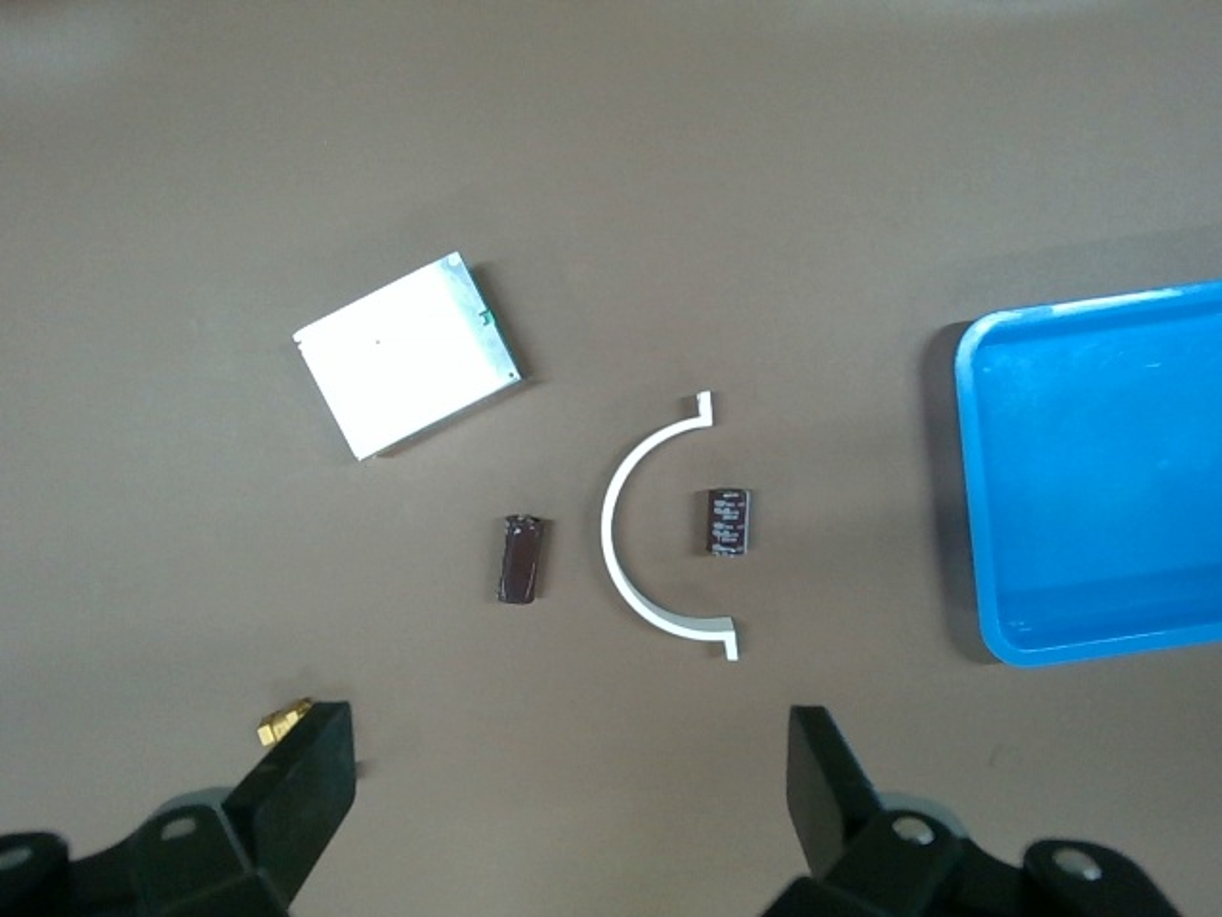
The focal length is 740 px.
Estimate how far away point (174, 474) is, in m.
0.558
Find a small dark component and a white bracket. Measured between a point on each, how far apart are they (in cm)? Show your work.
Small dark component: pixel (524, 530), depth ≈ 54.0 cm
White bracket: pixel (697, 629), depth ≈ 54.9 cm
Difference in the image plane ≈ 14.8 cm
Depth difference = 54.9 - 54.0 = 0.9 cm
Total distance = √(difference in the image plane² + depth difference²) = √(14.8² + 0.9²) = 14.8 cm
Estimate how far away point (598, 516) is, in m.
0.564
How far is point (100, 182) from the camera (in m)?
0.540
